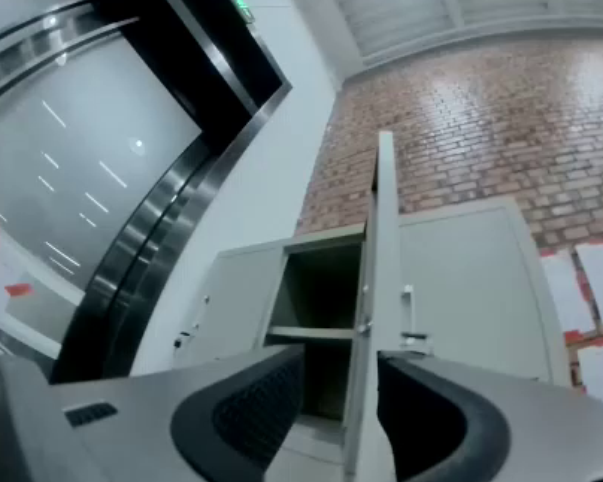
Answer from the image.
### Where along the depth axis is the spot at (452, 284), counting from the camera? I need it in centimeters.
32 centimeters.

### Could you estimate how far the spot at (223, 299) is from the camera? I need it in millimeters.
Estimated at 630 millimeters.

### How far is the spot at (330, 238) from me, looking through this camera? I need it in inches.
Close to 20 inches.

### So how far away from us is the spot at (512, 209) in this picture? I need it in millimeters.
Estimated at 326 millimeters.

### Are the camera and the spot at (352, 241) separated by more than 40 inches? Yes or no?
No.

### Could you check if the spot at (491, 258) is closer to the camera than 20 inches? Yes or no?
Yes.

